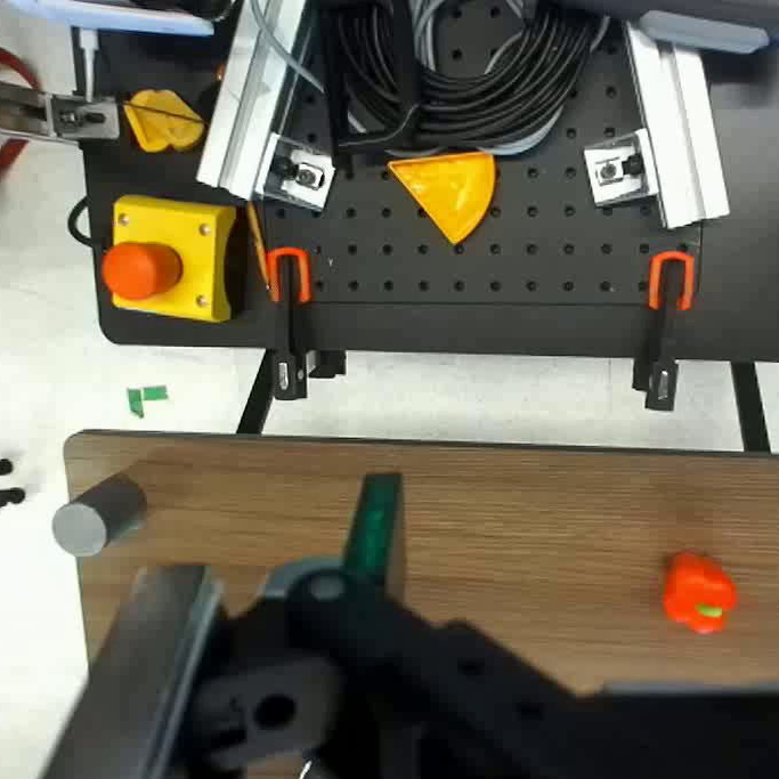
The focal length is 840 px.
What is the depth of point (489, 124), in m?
0.549
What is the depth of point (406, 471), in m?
0.658
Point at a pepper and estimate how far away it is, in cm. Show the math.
Position in the image: (695, 586)
Edge pixels: (664, 575), (732, 609)
Span in pixels = √((732 − 664)² + (609 − 575)²) = 76 px
Real span ≈ 5.4 cm
Depth = focal length × real span ÷ span in pixels = 840 × 5.4 ÷ 76 = 59.7 cm
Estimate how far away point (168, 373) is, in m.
1.448
